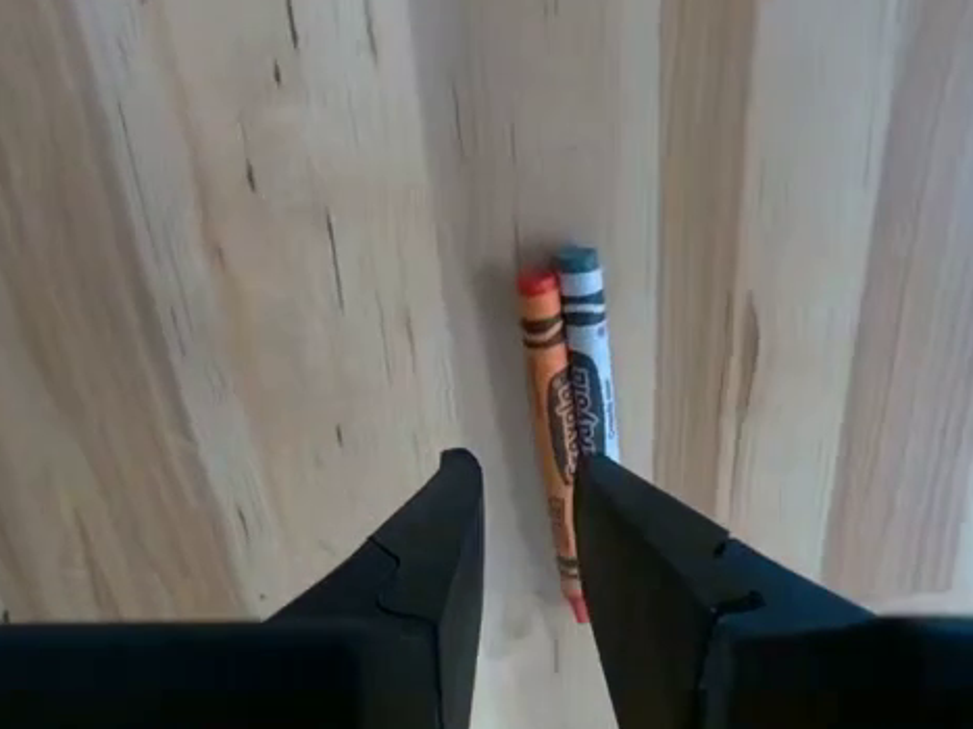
[INFO] the crayon at (540, 309) distance from lens (cm): 13
[INFO] TCP vertical move in camera frame for the crayon at (540, 309): up
